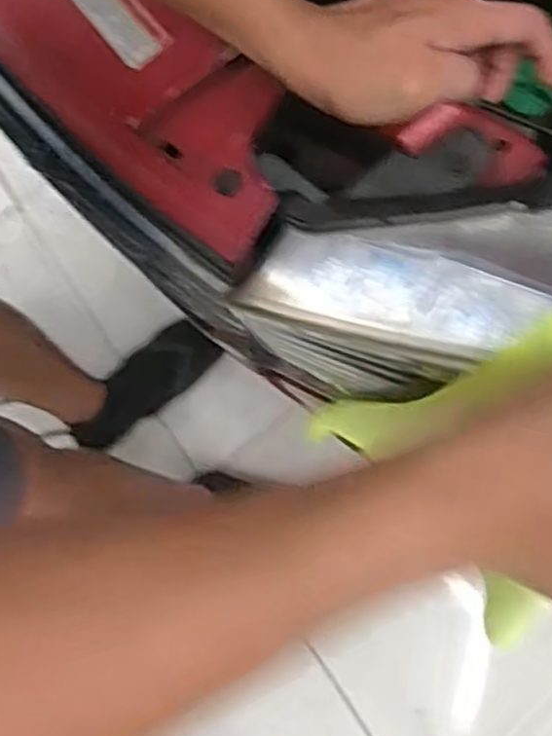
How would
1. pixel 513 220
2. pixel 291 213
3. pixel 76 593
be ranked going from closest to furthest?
pixel 76 593 < pixel 513 220 < pixel 291 213

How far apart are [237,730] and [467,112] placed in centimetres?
103.5

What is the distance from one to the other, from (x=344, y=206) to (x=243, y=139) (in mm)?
74

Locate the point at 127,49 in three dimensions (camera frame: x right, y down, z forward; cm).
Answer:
(-8.9, -19.1, 41.1)

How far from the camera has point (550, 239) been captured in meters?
0.330

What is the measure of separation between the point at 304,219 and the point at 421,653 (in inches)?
36.37

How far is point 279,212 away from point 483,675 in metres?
0.951

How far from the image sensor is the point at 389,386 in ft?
1.224

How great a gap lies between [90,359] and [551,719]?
88.7cm

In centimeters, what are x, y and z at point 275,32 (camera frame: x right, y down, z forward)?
(-0.3, -16.3, 32.1)

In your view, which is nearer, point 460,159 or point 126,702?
point 126,702

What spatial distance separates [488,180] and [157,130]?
193 mm

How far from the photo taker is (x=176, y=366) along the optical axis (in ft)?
3.966

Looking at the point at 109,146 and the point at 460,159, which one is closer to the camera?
the point at 460,159

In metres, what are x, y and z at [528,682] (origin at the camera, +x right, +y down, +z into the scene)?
(0.375, 0.441, 1.110)

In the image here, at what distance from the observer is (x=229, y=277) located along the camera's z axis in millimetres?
391

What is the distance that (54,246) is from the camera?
1319mm

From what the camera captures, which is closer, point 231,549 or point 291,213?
point 231,549

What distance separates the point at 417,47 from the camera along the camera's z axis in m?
0.314

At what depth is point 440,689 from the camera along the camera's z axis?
3.691ft

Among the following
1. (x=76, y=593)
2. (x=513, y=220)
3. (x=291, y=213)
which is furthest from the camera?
(x=291, y=213)

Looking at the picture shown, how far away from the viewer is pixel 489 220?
342mm

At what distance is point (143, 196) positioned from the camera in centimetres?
40.5
